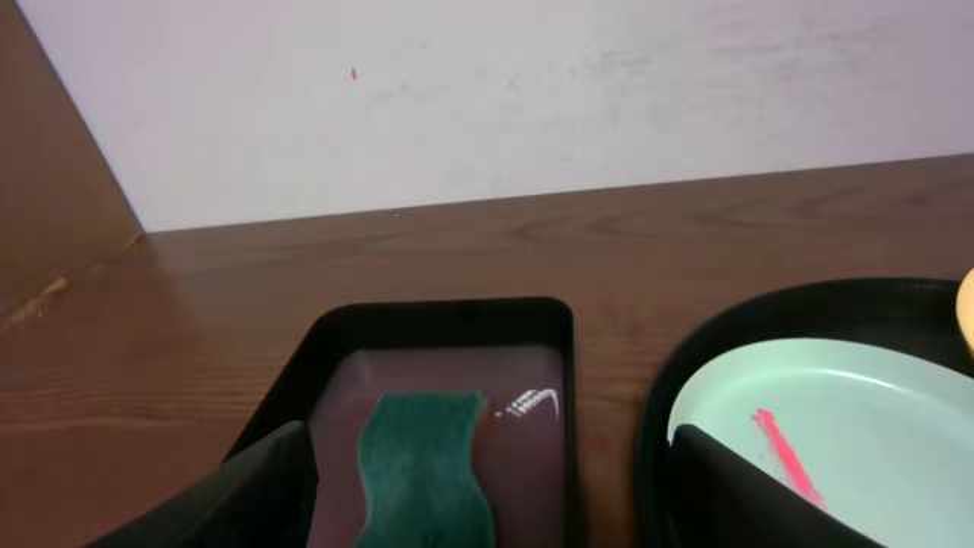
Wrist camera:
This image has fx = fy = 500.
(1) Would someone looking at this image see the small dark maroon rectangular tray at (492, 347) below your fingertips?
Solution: No.
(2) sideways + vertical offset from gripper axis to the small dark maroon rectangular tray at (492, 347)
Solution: In the tool frame, pointing the fingers straight at the small dark maroon rectangular tray at (492, 347) calls for a shift of 0.1 centimetres to the right and 14.1 centimetres down.
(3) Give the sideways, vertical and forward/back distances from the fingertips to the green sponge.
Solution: The move is 3.3 centimetres to the left, 13.4 centimetres down and 10.1 centimetres forward.
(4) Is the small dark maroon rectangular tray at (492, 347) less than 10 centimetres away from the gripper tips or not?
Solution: no
